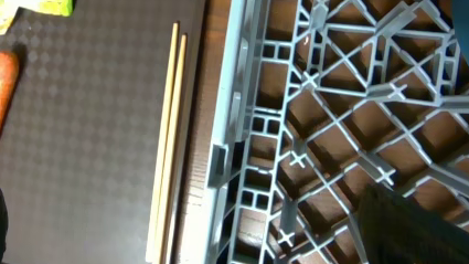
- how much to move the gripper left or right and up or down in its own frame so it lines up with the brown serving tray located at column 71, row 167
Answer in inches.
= 5.1 left / 6.9 down
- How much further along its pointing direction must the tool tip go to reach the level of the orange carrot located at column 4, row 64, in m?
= 0.298
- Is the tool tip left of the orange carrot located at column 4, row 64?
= No.
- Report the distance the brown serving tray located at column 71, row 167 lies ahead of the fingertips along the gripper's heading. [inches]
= 9.7
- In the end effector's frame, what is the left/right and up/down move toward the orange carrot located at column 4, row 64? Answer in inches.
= 8.1 left / 2.9 down
